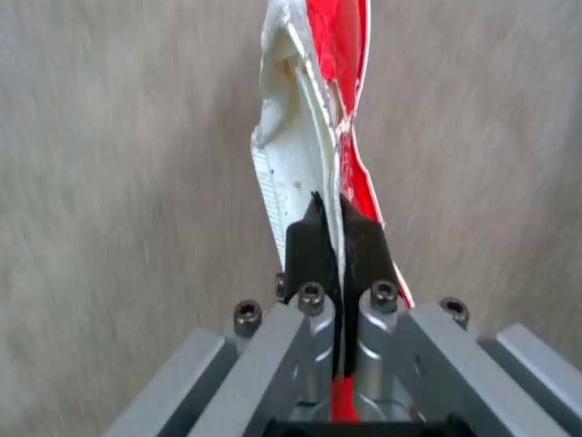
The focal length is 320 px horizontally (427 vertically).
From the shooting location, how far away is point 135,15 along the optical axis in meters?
0.223

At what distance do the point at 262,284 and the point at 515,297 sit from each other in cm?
18.1

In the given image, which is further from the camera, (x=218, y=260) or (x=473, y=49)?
(x=473, y=49)

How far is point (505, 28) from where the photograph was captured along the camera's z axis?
0.275 m

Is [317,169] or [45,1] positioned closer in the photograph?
[317,169]

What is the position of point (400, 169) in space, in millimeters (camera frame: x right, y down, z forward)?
(80, -27, 230)

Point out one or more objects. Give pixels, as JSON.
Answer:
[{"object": "wrapper", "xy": [310, 112]}]

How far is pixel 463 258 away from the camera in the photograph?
22.2 cm

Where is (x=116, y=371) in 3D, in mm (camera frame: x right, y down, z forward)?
(-96, 63, 176)

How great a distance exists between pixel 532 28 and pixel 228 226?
0.302 meters

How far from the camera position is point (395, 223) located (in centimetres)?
22.1

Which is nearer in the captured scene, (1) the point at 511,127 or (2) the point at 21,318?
(2) the point at 21,318

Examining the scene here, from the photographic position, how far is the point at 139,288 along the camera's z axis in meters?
0.186

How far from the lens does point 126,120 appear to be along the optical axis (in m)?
0.206

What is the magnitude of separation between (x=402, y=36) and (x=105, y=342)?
266 millimetres

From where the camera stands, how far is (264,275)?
199mm

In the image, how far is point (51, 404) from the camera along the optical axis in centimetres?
16.8

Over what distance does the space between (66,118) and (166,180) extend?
6.9 centimetres
